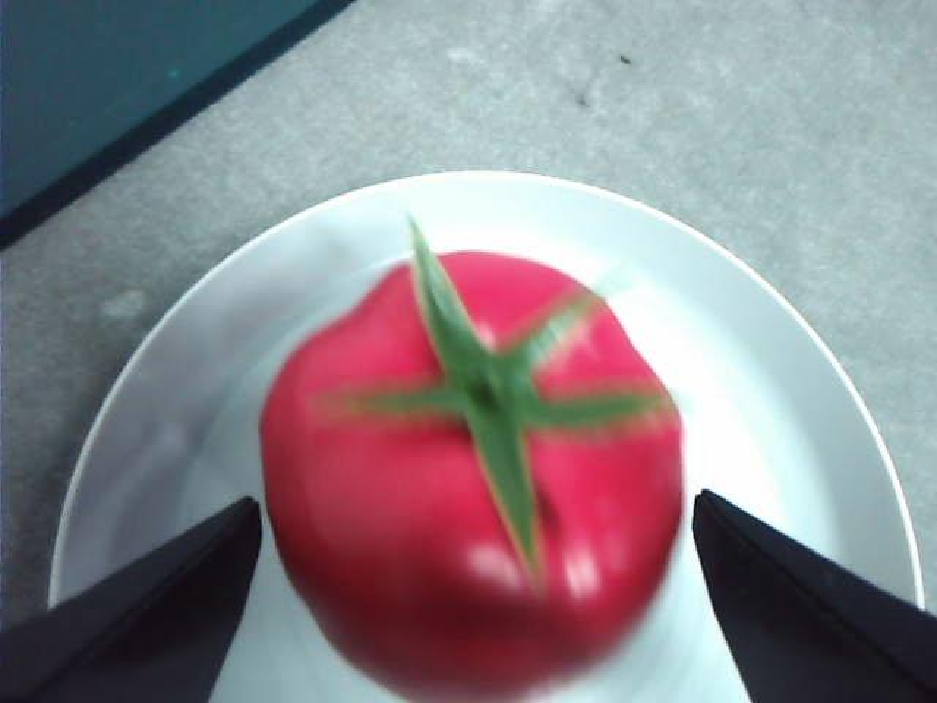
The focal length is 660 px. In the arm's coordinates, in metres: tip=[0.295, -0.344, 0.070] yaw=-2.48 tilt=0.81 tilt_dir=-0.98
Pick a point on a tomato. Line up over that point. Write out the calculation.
Tomato: pixel (476, 469)
Going straight down, the gripper lands at: (484, 512)
Offset right in the image ≈ -0.003 m
Offset up in the image ≈ 0.001 m
Image right, in the arm's axes = (cos(yaw), sin(yaw)) = (cos(-2.48), sin(-2.48)) = (-0.789, -0.614)
Image up, in the arm's axes = (-sin(yaw), cos(yaw)) = (0.614, -0.789)
Move = offset right × image right + offset up × image up = -0.003 × (-0.789, -0.614) + 0.001 × (0.614, -0.789) = (0.003, 0.001) m
Target = tip + move = (0.295, -0.344) + (0.003, 0.001) = (0.298, -0.343) m
Length of the move = √(0.003² + 0.001²) = 0.003 m
Already lined up (within 0.02 m)? 0.003 < 0.02, so yes
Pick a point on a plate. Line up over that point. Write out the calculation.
Plate: pixel (762, 337)
Going straight down, the gripper lands at: (484, 512)
Offset right in the image ≈ 0.077 m
Offset up in the image ≈ 0.054 m
Image right, in the arm's axes = (cos(yaw), sin(yaw)) = (cos(-2.48), sin(-2.48)) = (-0.789, -0.614)
Image up, in the arm's axes = (-sin(yaw), cos(yaw)) = (0.614, -0.789)
Move = offset right × image right + offset up × image up = 0.077 × (-0.789, -0.614) + 0.054 × (0.614, -0.789) = (-0.028, -0.090) m
Target = tip + move = (0.295, -0.344) + (-0.028, -0.090) = (0.267, -0.434) m
Length of the move = √((-0.028)² + (-0.090)²) = 0.094 m
Already lined up (within 0.02 m)? 0.094 ≥ 0.02, so no
